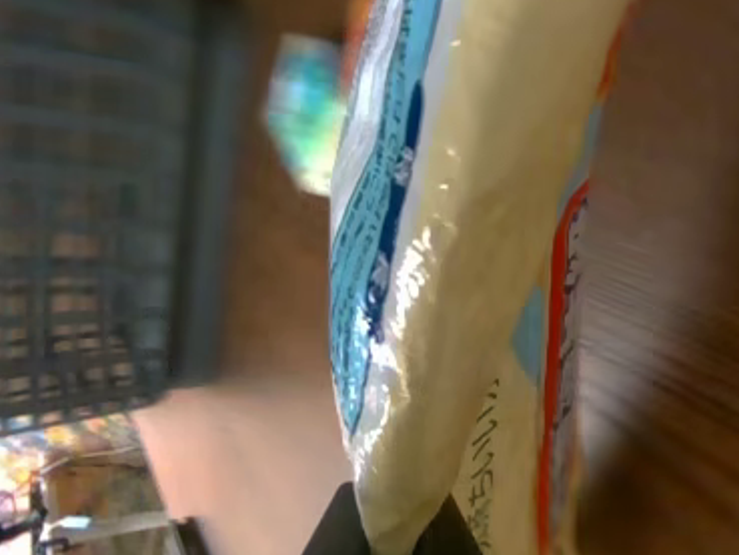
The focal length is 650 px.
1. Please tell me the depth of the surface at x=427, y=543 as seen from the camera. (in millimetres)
Its depth is about 73 millimetres.
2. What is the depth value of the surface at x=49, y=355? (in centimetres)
The camera is 48.7 centimetres from the surface at x=49, y=355.
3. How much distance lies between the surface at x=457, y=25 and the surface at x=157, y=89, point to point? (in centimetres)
It's about 43.9 centimetres.
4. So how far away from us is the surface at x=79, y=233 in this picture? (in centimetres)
Close to 47.0 centimetres.
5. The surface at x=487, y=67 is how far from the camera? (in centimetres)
The camera is 7.4 centimetres from the surface at x=487, y=67.
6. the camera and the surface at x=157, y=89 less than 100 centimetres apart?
Yes.
